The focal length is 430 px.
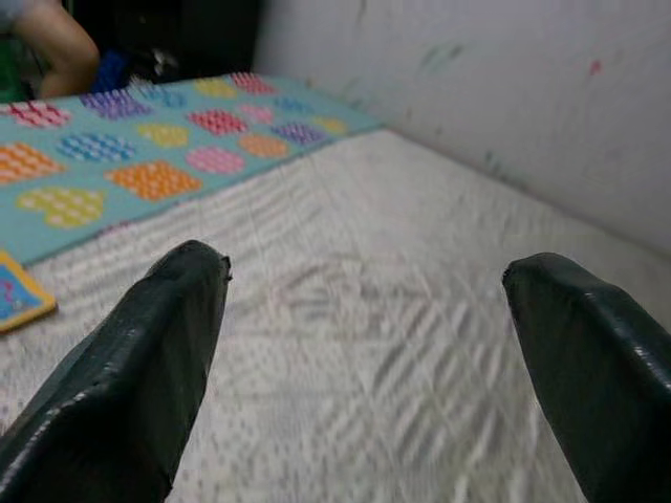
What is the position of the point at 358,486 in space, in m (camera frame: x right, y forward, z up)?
(0.023, 0.436, -0.248)

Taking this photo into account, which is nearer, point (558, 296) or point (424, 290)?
point (558, 296)

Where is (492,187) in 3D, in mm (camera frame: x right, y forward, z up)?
(477, 1292, 181)

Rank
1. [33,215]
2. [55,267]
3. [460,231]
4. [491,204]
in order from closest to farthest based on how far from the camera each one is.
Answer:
[55,267]
[33,215]
[460,231]
[491,204]

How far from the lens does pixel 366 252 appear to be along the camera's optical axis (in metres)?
0.802

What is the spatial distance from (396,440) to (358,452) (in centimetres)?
5.3

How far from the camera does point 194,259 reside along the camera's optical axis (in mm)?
86

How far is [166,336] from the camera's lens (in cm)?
6.6

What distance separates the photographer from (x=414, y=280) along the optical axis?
2.521 ft

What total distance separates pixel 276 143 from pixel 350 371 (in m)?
0.720

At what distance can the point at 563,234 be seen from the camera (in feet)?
3.784

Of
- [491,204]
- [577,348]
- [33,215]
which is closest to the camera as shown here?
[577,348]

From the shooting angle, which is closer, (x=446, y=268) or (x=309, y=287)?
(x=309, y=287)

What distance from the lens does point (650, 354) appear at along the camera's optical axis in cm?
6.1

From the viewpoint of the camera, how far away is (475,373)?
24.36 inches

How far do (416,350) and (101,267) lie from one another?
0.463m

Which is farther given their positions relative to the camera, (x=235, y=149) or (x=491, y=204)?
(x=491, y=204)

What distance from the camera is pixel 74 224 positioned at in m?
0.644

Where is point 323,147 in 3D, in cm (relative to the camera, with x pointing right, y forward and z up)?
(-3.3, 117.0, 27.3)

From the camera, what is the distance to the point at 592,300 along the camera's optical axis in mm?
73

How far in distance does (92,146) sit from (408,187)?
72.7 cm

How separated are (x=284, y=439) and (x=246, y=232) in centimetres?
38.8

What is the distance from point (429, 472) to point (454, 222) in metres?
0.647
